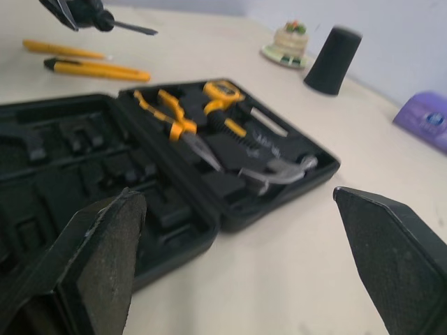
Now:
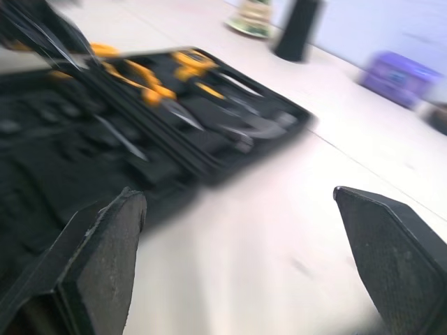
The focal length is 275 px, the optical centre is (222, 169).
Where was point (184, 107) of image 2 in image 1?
[206, 144]
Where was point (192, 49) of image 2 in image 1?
[223, 80]
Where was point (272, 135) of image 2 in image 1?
[291, 180]
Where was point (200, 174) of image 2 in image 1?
[211, 221]
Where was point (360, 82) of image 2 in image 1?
[395, 122]
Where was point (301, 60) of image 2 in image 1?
[333, 93]
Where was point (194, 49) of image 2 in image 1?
[225, 80]
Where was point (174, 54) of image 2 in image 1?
[204, 85]
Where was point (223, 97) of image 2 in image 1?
[246, 135]
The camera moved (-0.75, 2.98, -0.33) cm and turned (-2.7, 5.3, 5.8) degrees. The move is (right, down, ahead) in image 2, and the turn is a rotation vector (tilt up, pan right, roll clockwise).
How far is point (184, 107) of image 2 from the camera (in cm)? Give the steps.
Same point in image 1: (206, 144)
Lens distortion: small
With the camera's turn undone = (206, 144) rotated by (2.7, -5.3, -5.8) degrees = (177, 134)
Shift in y = 134 - 107 = 27 px
Pixels from centre = 134 - 169 = -35 px
Depth = (focal length * move down - pixels from centre * move ahead) / shift = (275 * 2.98 - (-35) * (-0.33)) / 27 = (819.5 - 11.55) / 27 = 807.95 / 27 = 29.9 cm
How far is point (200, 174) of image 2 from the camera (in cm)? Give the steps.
Same point in image 1: (211, 221)
Lens distortion: small
With the camera's turn undone = (211, 221) rotated by (2.7, -5.3, -5.8) degrees = (190, 210)
Shift in y = 210 - 174 = 36 px
Pixels from centre = 210 - 169 = 41 px
Depth = (focal length * move down - pixels from centre * move ahead) / shift = (275 * 2.98 - 41 * (-0.33)) / 36 = (819.5 - (-13.53)) / 36 = 833.03 / 36 = 23.1 cm
